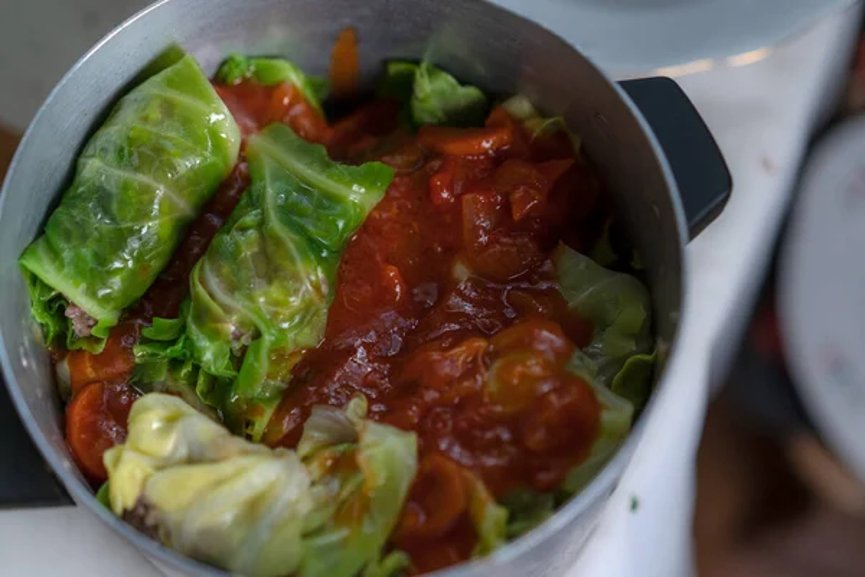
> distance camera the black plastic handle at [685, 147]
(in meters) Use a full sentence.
The camera's distance to the black plastic handle at [685, 147] comes out to 0.443 metres.
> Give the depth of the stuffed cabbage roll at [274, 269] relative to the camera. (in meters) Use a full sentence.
The stuffed cabbage roll at [274, 269] has a depth from the camera of 0.445 metres.
